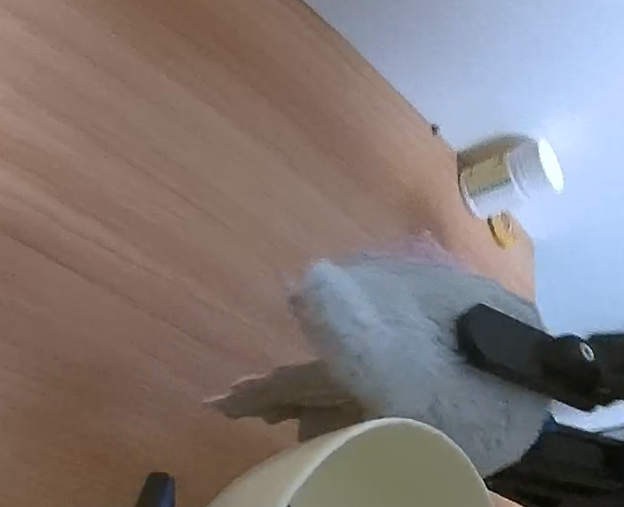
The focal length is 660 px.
Give me the range from the camera to the spot at pixel x=595, y=452. Report lengths in cm.
I'd estimate 22.9 centimeters.

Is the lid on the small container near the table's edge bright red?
No, the container's lid is white.

In three-dimensional space, how far apart are the spot at pixel x=417, y=55 and the cream bowl at x=394, y=479? Report lengths in cm.
I'd say 32.3 centimeters.

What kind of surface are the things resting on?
A wood-grain tabletop

Identify the one closer to the camera: the cream bowl at x=394, y=479 or the spot at pixel x=87, y=40.
The cream bowl at x=394, y=479 sits closer.

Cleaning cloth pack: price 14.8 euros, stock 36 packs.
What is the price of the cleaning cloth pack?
The cleaning cloth pack costs 14.8 euros.

depth of the spot at pixel x=366, y=95
Report lengths in cm.
Somewhere near 42.6 centimeters.

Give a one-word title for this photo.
Tabletop

